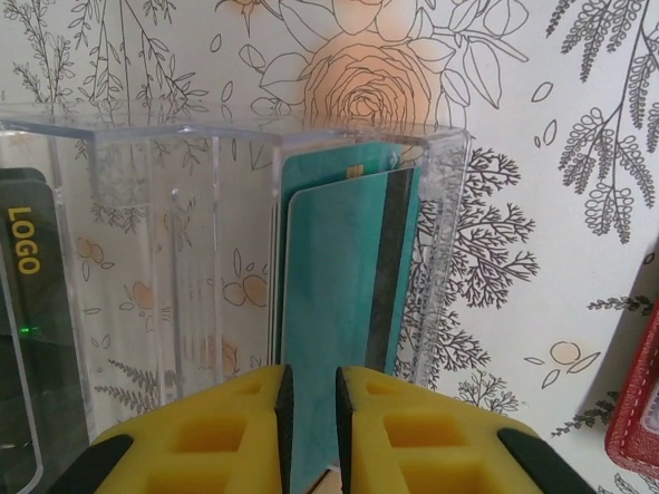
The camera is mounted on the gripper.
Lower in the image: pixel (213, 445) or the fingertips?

In the image, pixel (213, 445) appears lower than the fingertips.

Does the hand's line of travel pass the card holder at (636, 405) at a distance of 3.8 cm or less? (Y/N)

N.

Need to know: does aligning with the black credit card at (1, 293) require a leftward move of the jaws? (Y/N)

Y.

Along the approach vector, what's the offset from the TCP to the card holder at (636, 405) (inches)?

Around 0.4 in forward.

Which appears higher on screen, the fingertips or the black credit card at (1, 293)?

The black credit card at (1, 293) is higher in the shot.

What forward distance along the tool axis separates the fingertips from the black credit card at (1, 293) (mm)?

Around 7 mm to go.

